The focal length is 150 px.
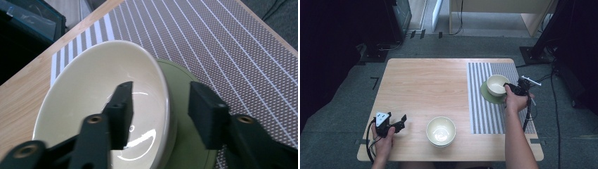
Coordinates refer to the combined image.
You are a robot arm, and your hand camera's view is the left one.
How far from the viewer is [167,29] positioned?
193 millimetres

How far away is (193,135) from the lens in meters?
0.13

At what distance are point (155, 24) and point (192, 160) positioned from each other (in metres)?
0.17

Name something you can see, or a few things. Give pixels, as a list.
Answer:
- bowl (87, 105)

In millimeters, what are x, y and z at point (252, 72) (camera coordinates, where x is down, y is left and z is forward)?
(-10, -90, 131)

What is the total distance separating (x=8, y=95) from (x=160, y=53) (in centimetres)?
37.5

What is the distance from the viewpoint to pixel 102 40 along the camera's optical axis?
25.0cm

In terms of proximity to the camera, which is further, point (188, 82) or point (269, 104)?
point (188, 82)

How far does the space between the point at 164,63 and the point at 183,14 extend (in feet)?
0.23

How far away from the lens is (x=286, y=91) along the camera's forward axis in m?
0.12

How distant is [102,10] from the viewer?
11.22 inches

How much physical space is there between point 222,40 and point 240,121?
0.11 m

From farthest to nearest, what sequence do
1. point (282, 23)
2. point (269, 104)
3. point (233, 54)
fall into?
1. point (282, 23)
2. point (233, 54)
3. point (269, 104)

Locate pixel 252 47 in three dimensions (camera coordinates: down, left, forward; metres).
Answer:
(-0.034, -0.095, 0.139)

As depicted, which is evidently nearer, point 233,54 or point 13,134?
point 233,54

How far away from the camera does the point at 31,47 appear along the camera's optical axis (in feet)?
3.95

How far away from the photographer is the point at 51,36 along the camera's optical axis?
1465 millimetres

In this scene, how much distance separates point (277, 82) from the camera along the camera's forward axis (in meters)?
0.12
